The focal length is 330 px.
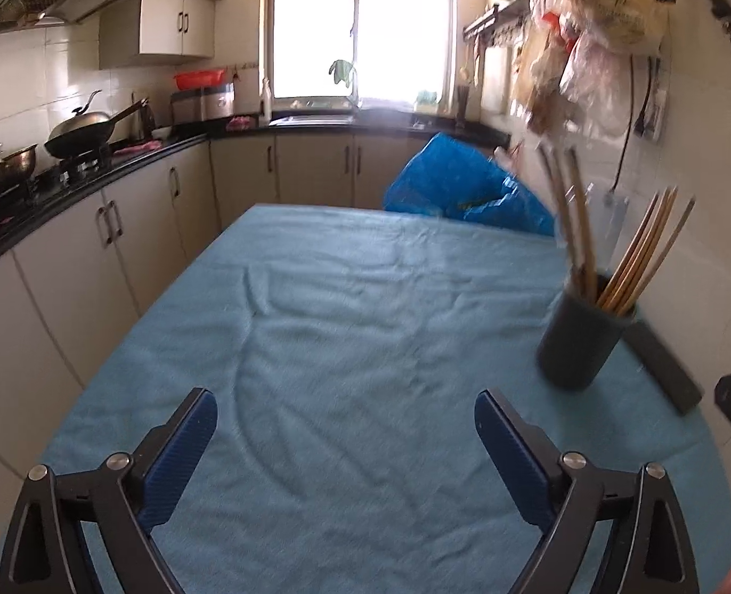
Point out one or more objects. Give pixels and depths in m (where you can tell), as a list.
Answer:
- blue bag [462, 188]: 0.818 m
- chopsticks [643, 246]

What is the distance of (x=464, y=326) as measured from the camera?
13.71 inches

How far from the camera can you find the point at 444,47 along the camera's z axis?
1.531 meters

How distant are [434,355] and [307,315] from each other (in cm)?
14.0

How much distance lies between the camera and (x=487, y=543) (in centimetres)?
16.2

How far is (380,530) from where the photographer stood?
17.2 centimetres

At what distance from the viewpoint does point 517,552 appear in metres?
0.153

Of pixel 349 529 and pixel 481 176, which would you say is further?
pixel 481 176

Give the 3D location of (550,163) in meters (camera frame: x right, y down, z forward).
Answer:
(0.166, -0.118, 0.241)

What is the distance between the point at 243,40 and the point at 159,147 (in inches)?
42.19

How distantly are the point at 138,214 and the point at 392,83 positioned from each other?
5.317 ft

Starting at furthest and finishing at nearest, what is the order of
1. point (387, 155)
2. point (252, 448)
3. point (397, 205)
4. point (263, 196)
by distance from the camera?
point (263, 196) > point (387, 155) > point (397, 205) > point (252, 448)

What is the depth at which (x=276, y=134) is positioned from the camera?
1356mm

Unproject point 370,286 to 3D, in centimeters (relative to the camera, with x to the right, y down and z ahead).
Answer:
(0.6, -1.3, 40.0)

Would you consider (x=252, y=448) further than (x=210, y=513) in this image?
Yes

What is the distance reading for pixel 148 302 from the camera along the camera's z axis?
1101 mm

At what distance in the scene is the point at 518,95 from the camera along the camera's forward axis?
3.061 feet

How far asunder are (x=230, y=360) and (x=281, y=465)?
0.119 meters
